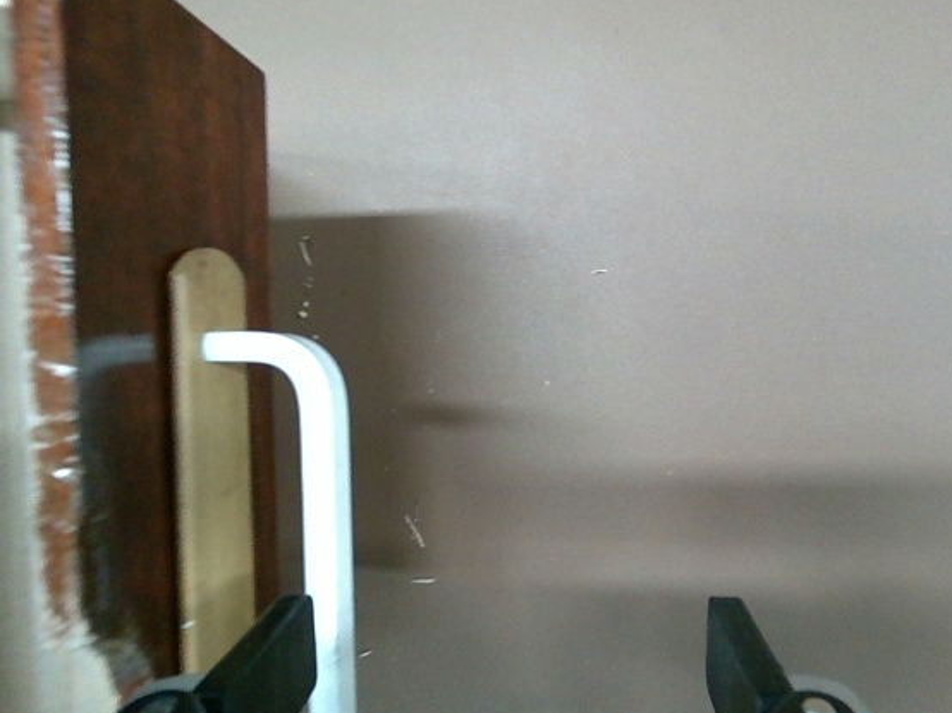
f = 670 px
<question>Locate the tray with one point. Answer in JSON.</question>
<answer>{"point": null}</answer>
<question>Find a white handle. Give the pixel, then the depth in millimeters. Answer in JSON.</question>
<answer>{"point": [325, 511], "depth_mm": 161}</answer>
